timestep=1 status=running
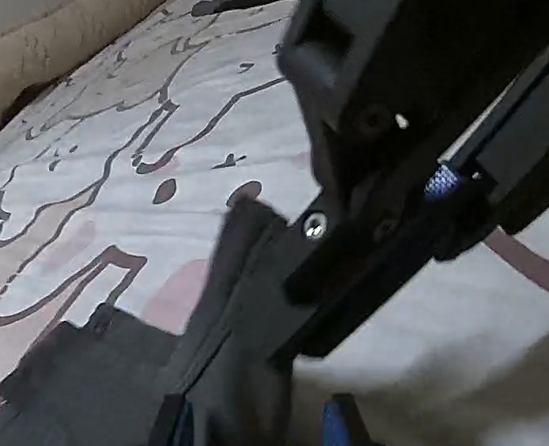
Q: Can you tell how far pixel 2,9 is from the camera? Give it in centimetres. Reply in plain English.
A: It's about 111.7 cm away.
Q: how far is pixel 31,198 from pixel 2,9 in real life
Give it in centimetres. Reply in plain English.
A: I get 96.5 cm.
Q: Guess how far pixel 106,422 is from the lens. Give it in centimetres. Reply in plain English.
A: Roughly 19.3 cm.
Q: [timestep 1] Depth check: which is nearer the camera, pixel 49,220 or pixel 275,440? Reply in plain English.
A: pixel 275,440
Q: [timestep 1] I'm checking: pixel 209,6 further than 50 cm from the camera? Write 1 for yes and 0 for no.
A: 1
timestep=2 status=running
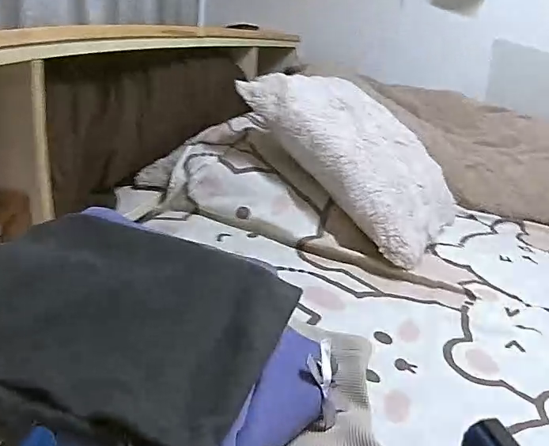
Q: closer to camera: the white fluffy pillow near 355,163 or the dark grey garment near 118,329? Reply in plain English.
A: The dark grey garment sits closer.
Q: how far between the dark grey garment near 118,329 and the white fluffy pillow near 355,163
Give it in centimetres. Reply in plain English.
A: Approximately 52.3 cm.
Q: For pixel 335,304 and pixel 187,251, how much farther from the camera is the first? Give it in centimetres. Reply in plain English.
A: 28.3 cm farther.
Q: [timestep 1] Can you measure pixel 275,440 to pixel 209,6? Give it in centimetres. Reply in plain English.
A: That's roughly 87.4 cm.
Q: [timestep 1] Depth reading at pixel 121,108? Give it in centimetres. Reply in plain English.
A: Roughly 61.2 cm.
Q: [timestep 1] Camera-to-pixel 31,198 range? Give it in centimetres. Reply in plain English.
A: Approximately 51.1 cm.
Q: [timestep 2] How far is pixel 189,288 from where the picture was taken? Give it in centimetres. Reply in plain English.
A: Somewhere near 30.2 cm.
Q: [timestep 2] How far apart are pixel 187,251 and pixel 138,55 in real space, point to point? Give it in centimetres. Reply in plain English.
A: The distance is about 50.1 cm.
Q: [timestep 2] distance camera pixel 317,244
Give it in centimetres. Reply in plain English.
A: The depth is 73.6 cm.
